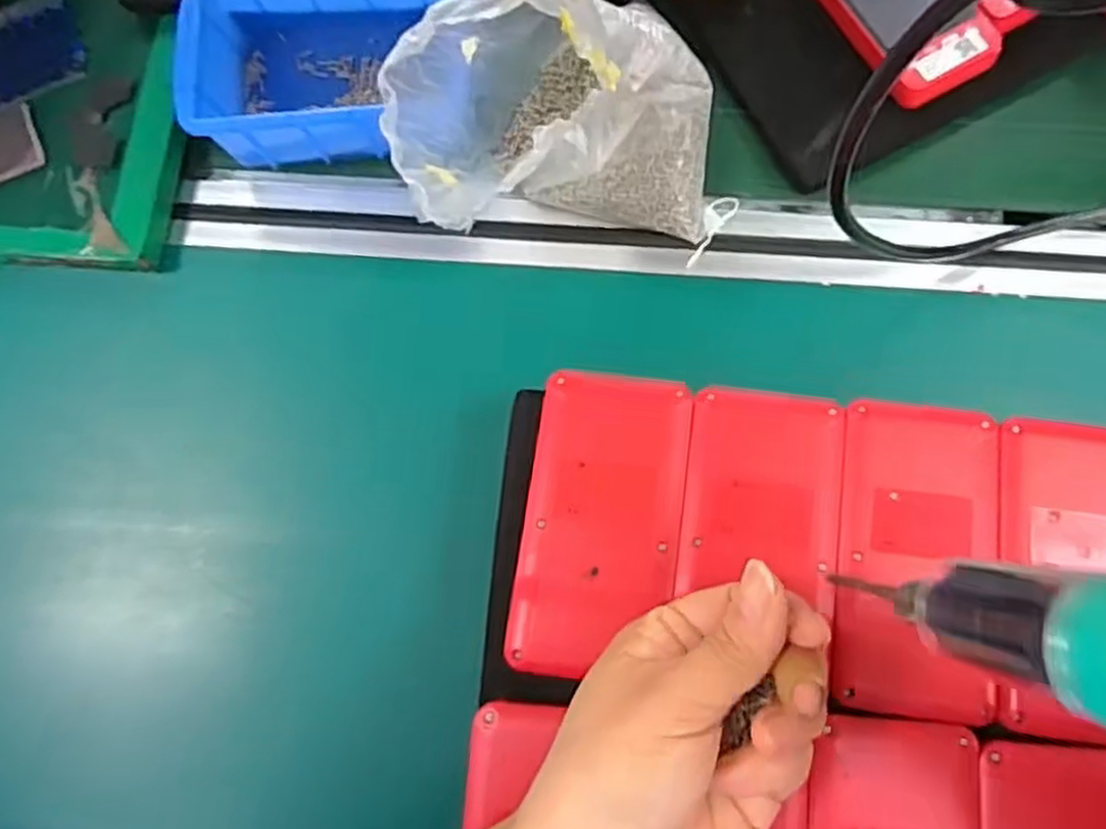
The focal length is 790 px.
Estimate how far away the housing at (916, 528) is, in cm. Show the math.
Endpoints: (918, 407), (914, 719)
Actual size ≈ 12.2 cm
Apparent size = √((918 − 914)² + (719 − 407)²) = 312 px
Distance from the camera = focal length × actual size ÷ apparent size = 790 × 12.2 ÷ 312 = 30.9 cm
